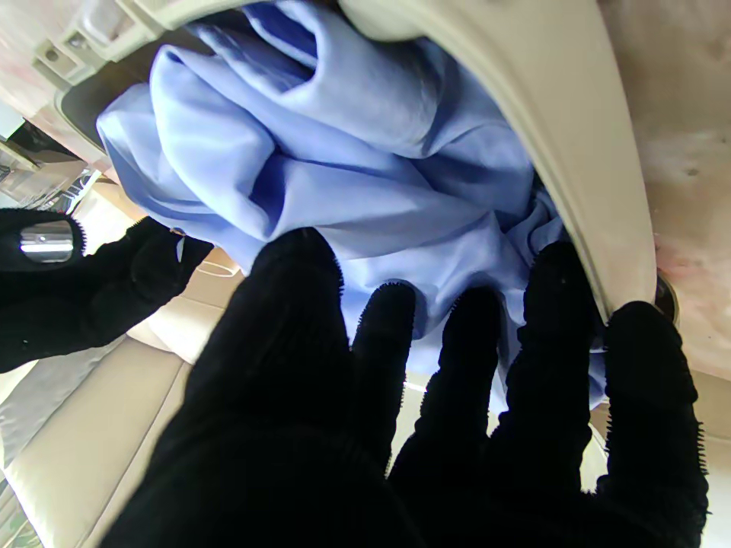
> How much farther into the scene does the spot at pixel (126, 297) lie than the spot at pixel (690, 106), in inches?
3.2
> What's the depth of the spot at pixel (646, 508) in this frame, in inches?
3.3
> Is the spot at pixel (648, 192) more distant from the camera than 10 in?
No
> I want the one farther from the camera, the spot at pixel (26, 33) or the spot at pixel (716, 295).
spot at pixel (26, 33)
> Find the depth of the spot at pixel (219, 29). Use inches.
4.2
